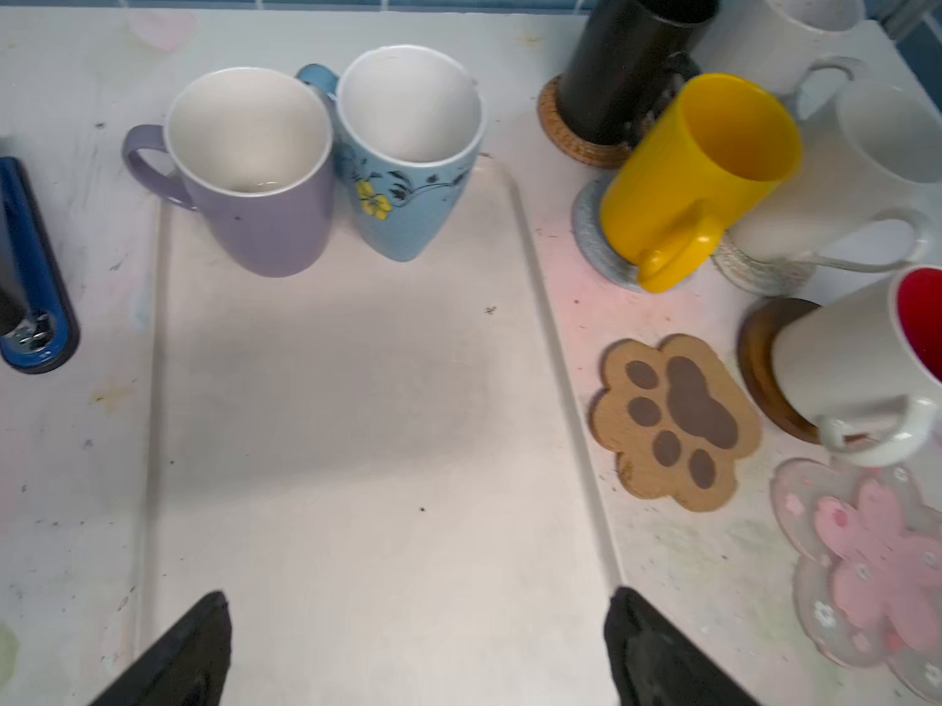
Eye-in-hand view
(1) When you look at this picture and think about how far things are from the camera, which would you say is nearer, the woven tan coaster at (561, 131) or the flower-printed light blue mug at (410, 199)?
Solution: the flower-printed light blue mug
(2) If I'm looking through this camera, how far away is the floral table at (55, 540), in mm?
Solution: approx. 236 mm
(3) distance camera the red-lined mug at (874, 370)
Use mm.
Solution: approx. 250 mm
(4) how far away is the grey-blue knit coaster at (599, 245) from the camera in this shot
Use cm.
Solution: approx. 34.1 cm
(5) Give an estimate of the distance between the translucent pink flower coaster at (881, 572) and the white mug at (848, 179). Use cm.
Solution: approx. 24.7 cm
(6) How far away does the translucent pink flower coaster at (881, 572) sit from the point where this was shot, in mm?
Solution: approx. 290 mm
